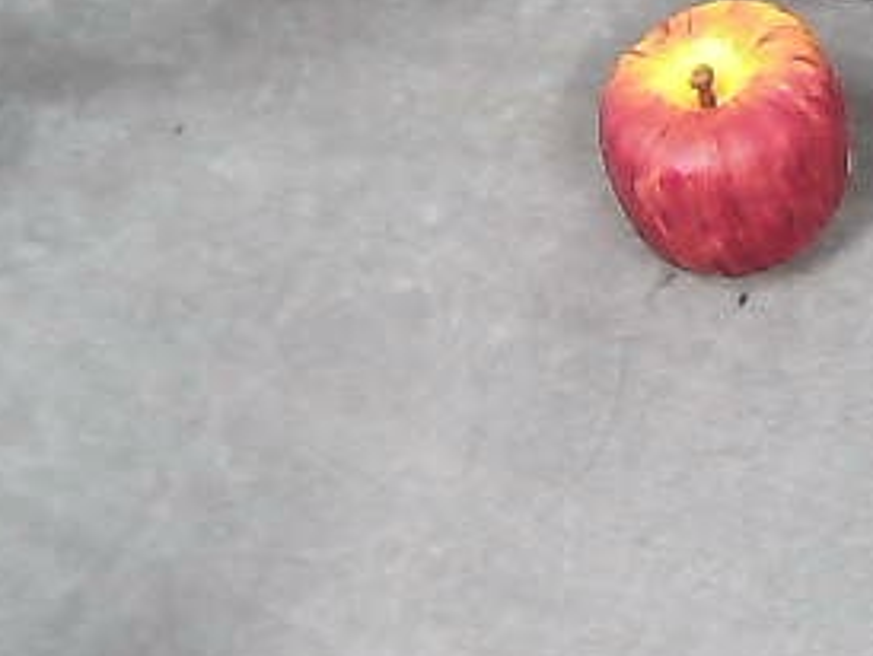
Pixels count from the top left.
Prompt: If the apple were pushed to the left in the image, would it end up nearer the photo's centre?
1) no
2) yes
Response: 2

Prompt: Suppose the image were accidentally flipped top-to-bottom. On which side of centre would the apple then be, left or right?
1) right
2) left
Response: 1

